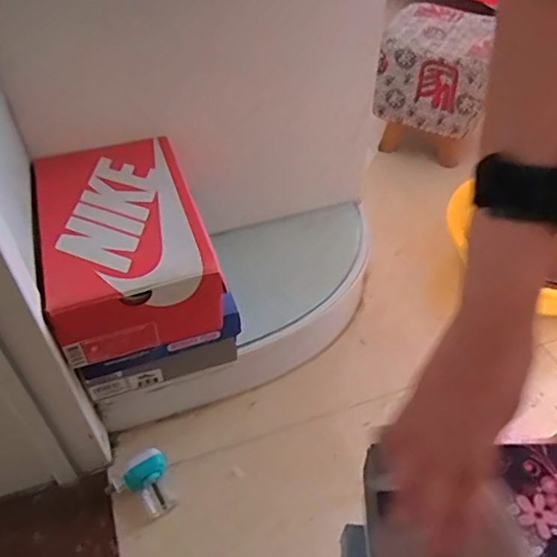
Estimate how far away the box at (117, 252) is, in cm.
78.0
